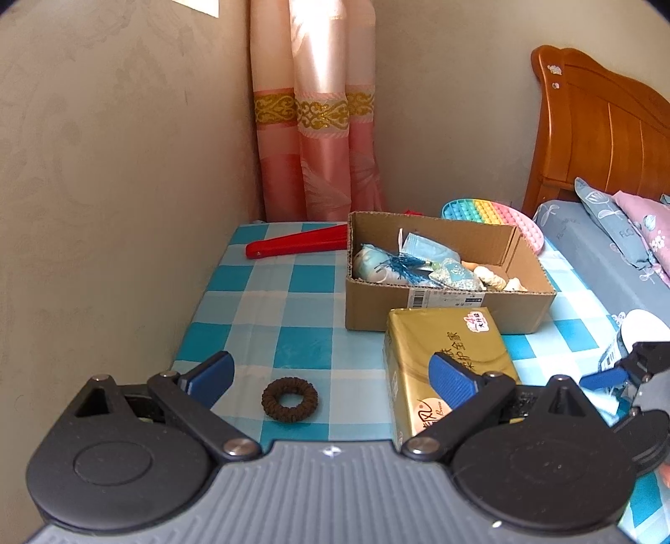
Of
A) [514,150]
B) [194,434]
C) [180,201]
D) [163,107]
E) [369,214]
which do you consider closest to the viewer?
[194,434]

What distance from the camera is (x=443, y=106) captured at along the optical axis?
956mm

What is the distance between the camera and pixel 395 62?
871mm

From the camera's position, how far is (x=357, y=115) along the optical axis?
1.803 ft

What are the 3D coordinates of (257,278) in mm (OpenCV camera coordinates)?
(-95, -3, 397)

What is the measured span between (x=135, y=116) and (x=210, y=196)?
19.0 cm

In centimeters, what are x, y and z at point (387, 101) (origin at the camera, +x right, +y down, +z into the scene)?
(20.1, -63.6, 95.9)

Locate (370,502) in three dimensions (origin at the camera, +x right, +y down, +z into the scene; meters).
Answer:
(0.007, 0.040, 0.046)

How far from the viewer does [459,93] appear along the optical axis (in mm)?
919

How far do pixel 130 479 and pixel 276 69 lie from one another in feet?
1.999

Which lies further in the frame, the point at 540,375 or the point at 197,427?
the point at 540,375

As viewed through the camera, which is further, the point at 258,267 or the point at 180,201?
the point at 258,267

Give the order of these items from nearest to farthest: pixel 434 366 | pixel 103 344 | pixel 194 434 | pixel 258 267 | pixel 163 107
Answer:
pixel 194 434 → pixel 434 366 → pixel 103 344 → pixel 163 107 → pixel 258 267

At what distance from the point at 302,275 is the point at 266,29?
0.462m

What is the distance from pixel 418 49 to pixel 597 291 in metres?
0.967

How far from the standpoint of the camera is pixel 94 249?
175mm

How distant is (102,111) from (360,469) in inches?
10.30

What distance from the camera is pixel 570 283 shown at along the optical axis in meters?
0.376

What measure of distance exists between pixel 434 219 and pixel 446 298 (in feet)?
0.441

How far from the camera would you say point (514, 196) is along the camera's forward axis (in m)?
1.139

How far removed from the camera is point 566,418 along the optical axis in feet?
0.181

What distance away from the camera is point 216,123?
0.383 meters

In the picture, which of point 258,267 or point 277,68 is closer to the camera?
point 258,267
